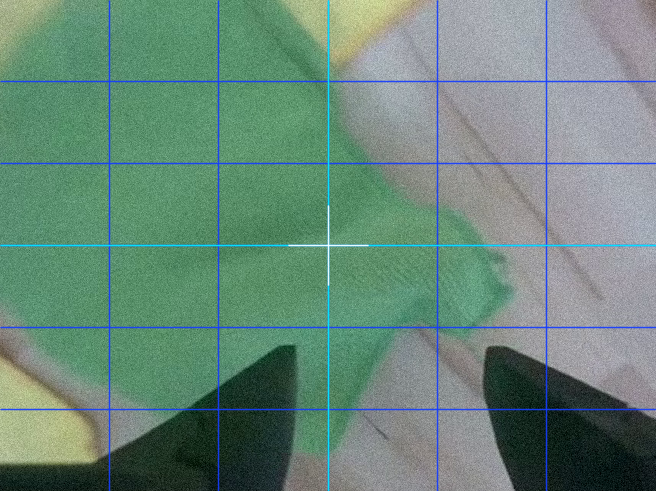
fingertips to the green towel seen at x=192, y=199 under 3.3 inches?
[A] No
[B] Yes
[A]
